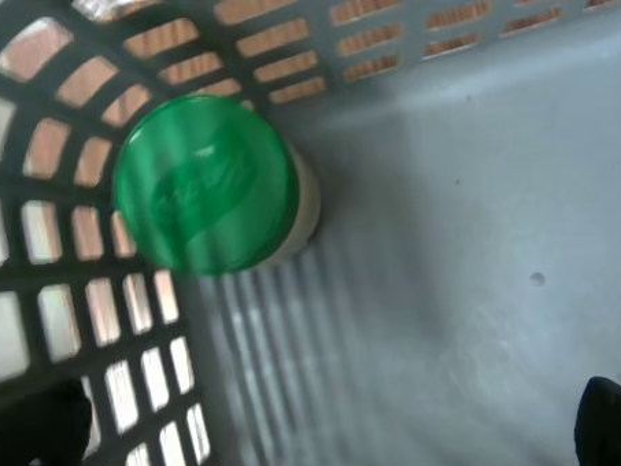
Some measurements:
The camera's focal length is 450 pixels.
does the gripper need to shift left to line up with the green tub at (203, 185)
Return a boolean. True
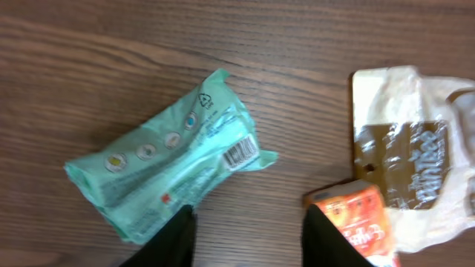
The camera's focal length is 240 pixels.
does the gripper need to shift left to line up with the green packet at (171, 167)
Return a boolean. True
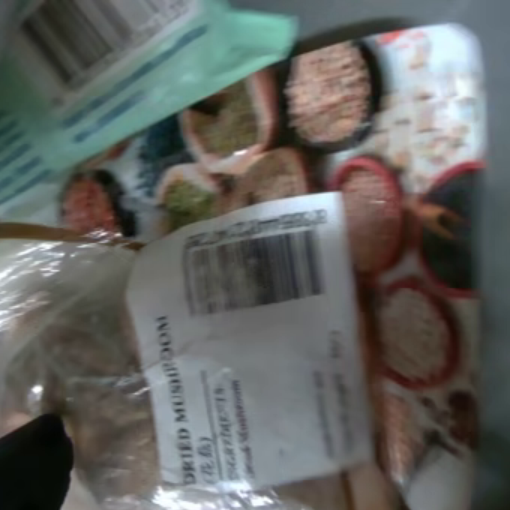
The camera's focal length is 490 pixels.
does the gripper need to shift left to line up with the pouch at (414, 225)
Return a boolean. False
